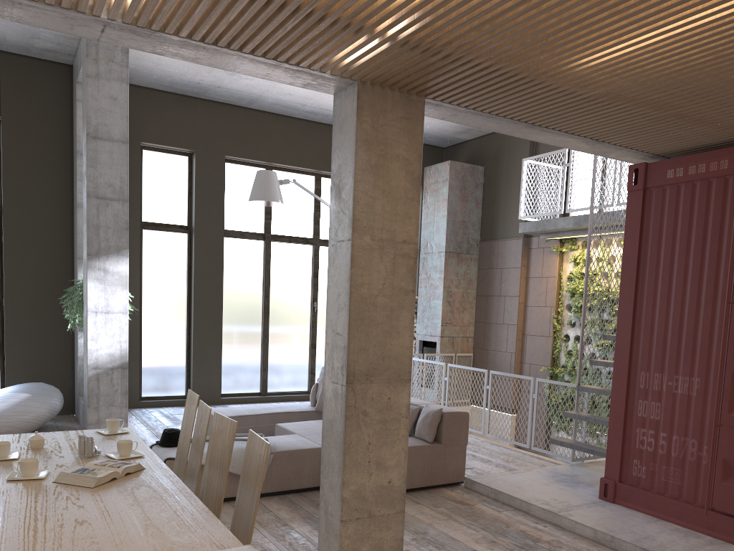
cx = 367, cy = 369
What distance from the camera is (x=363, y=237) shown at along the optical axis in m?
4.13

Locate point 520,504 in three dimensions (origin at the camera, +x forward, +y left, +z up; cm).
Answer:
(589, -143, -126)

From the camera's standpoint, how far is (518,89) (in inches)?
158

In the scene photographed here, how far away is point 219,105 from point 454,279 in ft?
16.7

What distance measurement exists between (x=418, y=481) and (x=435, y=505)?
440 millimetres

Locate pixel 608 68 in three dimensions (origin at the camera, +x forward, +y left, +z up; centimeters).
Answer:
(365, -141, 175)

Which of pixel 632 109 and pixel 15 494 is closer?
pixel 15 494

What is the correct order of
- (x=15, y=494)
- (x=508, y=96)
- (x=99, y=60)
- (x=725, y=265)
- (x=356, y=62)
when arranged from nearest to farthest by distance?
1. (x=15, y=494)
2. (x=356, y=62)
3. (x=508, y=96)
4. (x=725, y=265)
5. (x=99, y=60)

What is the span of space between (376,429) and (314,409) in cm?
405

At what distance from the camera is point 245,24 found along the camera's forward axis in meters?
3.32

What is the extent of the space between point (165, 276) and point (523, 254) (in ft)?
20.2

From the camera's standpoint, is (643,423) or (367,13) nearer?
(367,13)

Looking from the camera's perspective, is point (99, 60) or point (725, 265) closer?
point (725, 265)

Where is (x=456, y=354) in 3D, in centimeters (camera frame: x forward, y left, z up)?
(1195, -170, 29)

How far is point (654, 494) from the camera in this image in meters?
5.51

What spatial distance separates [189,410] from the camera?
14.6 ft

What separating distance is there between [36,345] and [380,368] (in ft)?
23.0

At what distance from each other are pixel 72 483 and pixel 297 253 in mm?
8975

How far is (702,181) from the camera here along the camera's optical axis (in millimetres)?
5124

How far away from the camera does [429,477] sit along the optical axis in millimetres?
6381

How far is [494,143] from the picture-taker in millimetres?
11583

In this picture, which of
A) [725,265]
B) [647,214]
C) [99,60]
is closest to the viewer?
[725,265]

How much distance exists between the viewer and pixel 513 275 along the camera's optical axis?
441 inches
